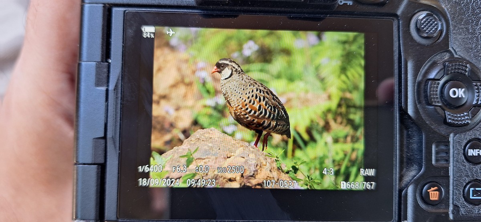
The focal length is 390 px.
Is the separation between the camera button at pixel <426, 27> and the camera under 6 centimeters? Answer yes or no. No.
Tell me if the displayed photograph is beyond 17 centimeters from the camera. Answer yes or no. No.
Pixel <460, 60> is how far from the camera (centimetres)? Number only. 10.3
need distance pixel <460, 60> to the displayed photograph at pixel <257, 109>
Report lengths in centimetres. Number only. 5.4
